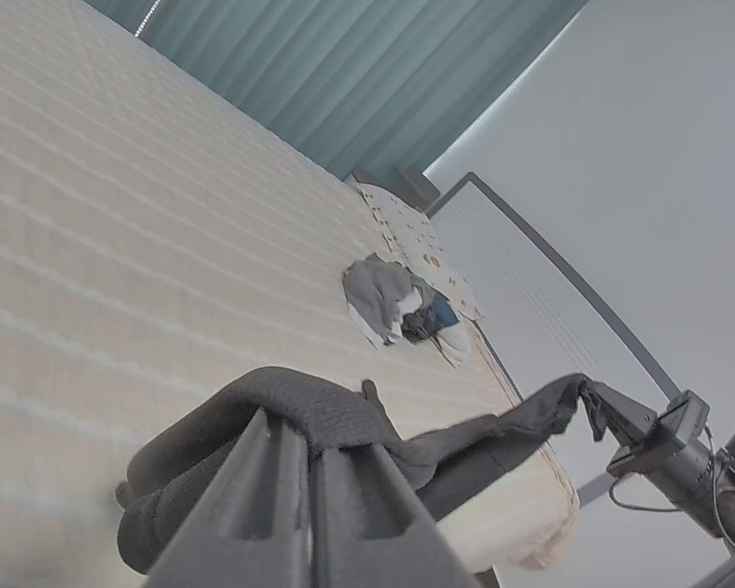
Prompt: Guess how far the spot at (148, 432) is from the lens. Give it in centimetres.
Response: around 32.8 centimetres

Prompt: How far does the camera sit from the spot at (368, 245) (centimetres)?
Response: around 126.4 centimetres

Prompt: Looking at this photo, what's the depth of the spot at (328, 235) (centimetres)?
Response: around 104.6 centimetres

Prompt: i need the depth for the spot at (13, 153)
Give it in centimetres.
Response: around 33.3 centimetres

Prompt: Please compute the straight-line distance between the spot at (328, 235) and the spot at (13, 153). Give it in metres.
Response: around 0.805 metres

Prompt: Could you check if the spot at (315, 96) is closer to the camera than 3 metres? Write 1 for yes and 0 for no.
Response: 1

